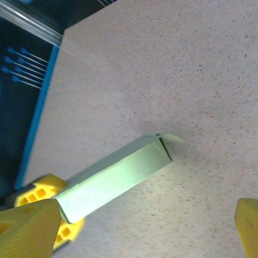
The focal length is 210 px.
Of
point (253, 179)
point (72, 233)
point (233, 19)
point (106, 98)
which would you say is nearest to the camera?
point (253, 179)

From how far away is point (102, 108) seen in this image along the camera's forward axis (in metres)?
0.52

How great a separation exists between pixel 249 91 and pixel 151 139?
0.15 m

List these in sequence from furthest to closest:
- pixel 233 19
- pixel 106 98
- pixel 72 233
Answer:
pixel 106 98 → pixel 233 19 → pixel 72 233

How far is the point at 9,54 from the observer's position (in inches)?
30.75

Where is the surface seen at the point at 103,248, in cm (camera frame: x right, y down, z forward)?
(-4.9, 23.0, 40.2)

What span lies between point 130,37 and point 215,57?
0.25 meters

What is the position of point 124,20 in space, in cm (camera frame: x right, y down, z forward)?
(-1.0, -28.0, 54.5)

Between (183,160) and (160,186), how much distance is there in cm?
5.9

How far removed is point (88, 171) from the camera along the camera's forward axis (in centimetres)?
28.4

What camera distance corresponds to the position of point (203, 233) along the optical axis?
0.915 ft

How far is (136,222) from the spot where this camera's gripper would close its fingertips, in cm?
29.9

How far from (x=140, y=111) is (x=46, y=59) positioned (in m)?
0.62

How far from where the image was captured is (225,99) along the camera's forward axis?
0.996 ft

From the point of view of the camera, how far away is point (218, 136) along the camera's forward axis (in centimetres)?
29.7

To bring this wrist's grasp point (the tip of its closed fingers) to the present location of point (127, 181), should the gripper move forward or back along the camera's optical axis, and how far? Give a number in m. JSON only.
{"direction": "forward", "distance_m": 0.166}

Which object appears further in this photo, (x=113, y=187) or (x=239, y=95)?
(x=239, y=95)

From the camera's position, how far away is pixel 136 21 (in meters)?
0.51

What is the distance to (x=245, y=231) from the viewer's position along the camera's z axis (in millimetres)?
82

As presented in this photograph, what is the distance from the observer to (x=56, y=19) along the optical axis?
0.77 meters

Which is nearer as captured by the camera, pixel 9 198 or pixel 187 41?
pixel 9 198

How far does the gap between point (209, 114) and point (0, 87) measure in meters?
0.74

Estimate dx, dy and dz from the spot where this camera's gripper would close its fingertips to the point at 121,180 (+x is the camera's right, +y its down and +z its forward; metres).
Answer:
(-0.017, 0.028, 0.164)

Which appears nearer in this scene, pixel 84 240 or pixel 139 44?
pixel 84 240

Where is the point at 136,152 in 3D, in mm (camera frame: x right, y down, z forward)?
(10, 29, 258)

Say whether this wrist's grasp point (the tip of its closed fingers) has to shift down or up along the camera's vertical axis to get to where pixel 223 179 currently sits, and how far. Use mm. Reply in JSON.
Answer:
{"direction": "down", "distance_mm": 33}

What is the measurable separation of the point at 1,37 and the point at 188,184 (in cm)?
80.5
